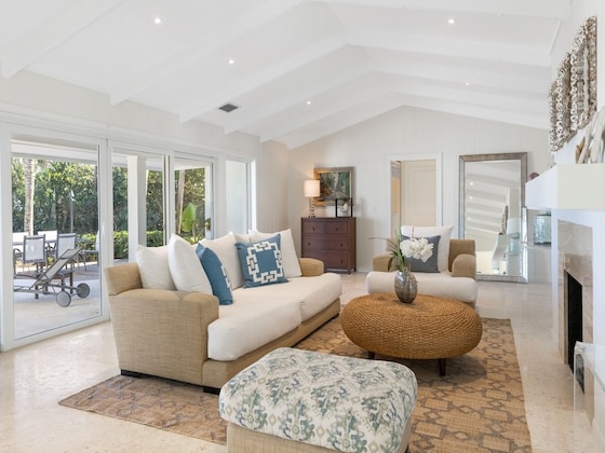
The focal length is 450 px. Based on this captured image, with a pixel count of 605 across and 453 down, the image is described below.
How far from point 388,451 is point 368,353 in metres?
1.77

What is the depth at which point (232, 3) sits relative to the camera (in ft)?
12.2

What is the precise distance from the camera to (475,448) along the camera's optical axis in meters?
2.18

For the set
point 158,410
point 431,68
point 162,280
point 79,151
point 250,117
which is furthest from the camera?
point 250,117

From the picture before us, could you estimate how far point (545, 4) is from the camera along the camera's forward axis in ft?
10.0

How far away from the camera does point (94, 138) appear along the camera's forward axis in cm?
450

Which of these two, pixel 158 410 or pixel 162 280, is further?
pixel 162 280

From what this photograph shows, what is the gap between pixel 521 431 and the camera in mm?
2353

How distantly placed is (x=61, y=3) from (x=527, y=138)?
6494mm

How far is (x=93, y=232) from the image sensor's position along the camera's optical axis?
14.9ft

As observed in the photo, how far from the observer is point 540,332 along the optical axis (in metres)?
4.23

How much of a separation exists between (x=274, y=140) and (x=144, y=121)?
3.31 metres

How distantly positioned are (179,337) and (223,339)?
301 mm

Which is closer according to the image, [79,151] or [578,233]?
[578,233]

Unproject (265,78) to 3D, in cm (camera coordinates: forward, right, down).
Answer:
(516, -44, -174)

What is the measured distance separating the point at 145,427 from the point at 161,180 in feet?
12.3

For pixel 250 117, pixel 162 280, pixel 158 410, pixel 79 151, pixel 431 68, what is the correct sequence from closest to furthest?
pixel 158 410
pixel 162 280
pixel 79 151
pixel 431 68
pixel 250 117

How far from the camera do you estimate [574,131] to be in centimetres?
284

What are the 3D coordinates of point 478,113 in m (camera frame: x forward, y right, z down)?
(6.89, 2.68, -1.73)

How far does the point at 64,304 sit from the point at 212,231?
2538mm

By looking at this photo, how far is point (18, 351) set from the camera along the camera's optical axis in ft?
12.1

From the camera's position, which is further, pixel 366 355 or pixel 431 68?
pixel 431 68

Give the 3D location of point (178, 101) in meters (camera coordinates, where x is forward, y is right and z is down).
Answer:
(5.29, -1.49, -1.50)
